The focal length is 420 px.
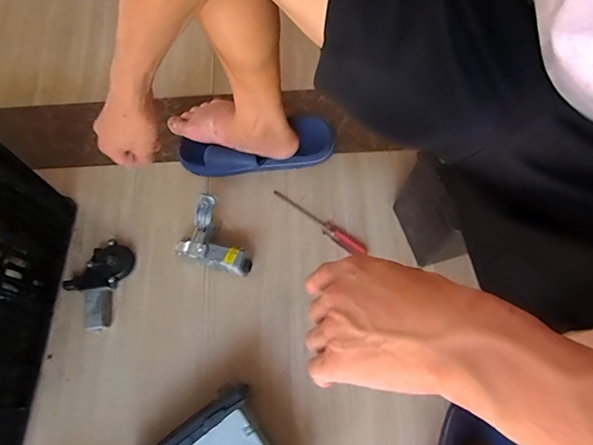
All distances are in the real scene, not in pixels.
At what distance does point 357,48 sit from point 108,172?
0.541 metres

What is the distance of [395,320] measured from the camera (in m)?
0.236

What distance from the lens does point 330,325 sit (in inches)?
10.71

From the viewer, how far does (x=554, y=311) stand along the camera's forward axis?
34.3 centimetres

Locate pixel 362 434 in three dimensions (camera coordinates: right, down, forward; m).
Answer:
(0.097, 0.314, 0.623)

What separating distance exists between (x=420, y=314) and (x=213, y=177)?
59.0 cm

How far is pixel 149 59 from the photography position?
0.415 m

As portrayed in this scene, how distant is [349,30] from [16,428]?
2.305 feet

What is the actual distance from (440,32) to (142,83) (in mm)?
305

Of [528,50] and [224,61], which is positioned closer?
[528,50]

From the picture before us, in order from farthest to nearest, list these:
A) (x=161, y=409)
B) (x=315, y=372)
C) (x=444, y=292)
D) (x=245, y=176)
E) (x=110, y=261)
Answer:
(x=245, y=176) → (x=110, y=261) → (x=161, y=409) → (x=315, y=372) → (x=444, y=292)

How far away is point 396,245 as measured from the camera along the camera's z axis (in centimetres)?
71.4

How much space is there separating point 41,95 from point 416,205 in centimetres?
75.3

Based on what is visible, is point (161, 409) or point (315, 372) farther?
point (161, 409)

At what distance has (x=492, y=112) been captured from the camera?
1.242 ft

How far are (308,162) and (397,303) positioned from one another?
1.774 feet

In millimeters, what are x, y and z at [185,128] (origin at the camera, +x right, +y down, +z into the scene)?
(-202, -171, 745)

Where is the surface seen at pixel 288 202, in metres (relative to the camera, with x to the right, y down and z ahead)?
(-0.016, -0.036, 0.758)

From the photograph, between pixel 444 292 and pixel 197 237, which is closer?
pixel 444 292

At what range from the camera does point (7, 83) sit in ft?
2.823

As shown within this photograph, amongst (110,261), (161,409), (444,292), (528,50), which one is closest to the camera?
(444,292)

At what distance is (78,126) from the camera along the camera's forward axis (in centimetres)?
81.6

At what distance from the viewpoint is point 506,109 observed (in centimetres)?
36.8
